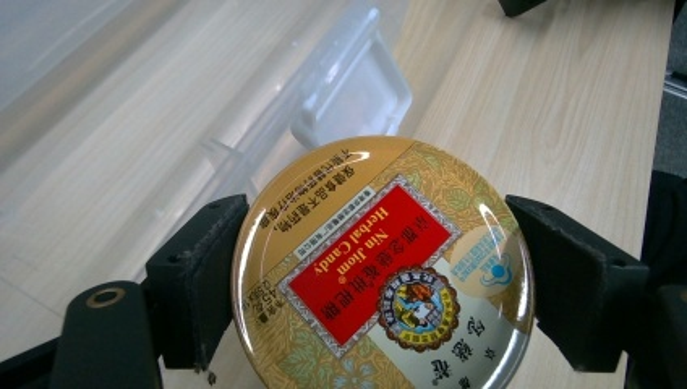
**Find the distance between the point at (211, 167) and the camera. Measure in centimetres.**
about 23.1 cm

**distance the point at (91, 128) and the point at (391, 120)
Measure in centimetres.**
about 20.4 cm

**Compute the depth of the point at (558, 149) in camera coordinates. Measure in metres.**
about 0.251 m

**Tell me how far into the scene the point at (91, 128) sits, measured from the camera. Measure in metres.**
about 0.238 m

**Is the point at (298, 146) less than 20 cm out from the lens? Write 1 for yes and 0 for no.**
0

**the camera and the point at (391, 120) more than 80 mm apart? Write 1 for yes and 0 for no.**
1

